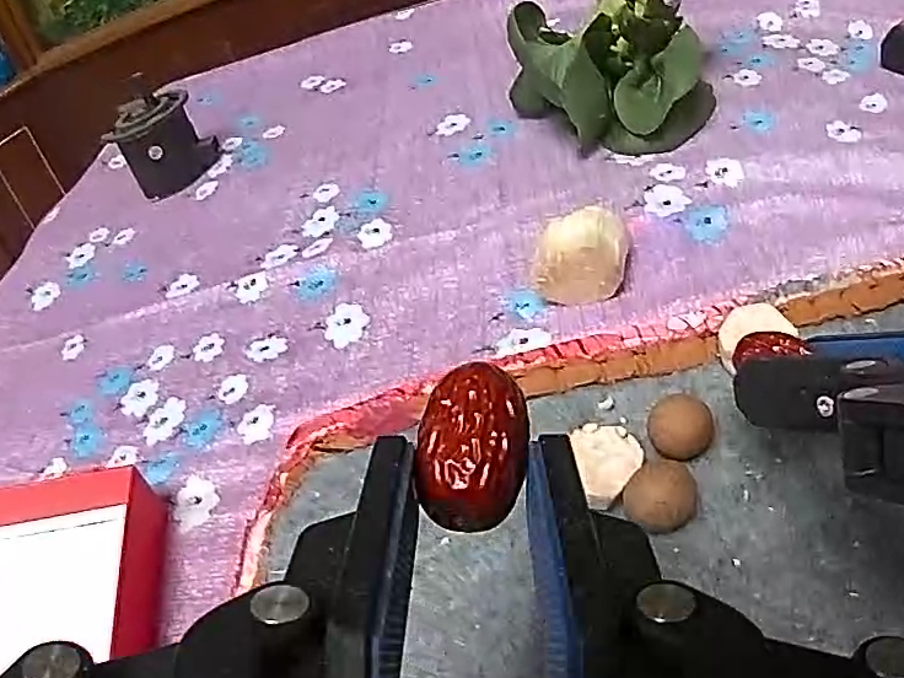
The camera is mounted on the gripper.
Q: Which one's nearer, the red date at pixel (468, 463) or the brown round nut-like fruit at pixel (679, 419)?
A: I'd say the red date.
